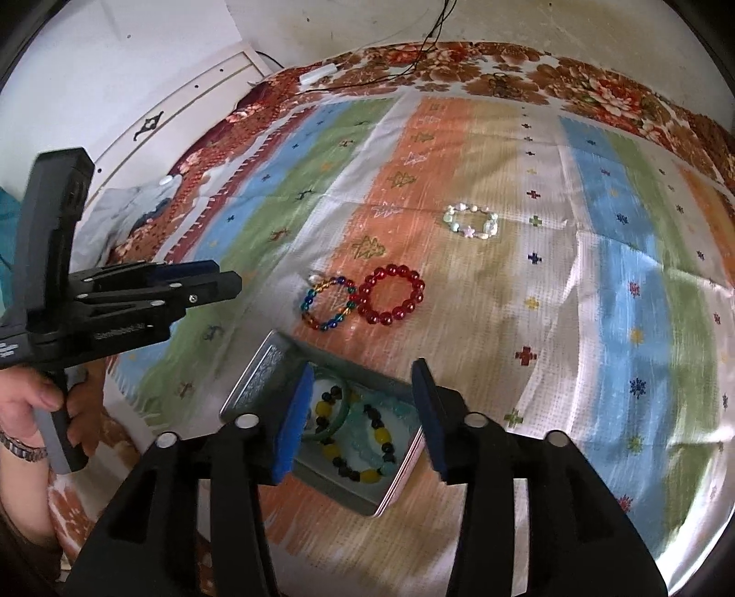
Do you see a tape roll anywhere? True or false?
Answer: false
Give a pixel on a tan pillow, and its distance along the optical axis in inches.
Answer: I can't see the tan pillow here.
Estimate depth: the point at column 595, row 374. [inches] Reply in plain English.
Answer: 7.4 inches, roughly.
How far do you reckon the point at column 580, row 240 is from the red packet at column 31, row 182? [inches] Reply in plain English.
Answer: I can't spot any red packet.
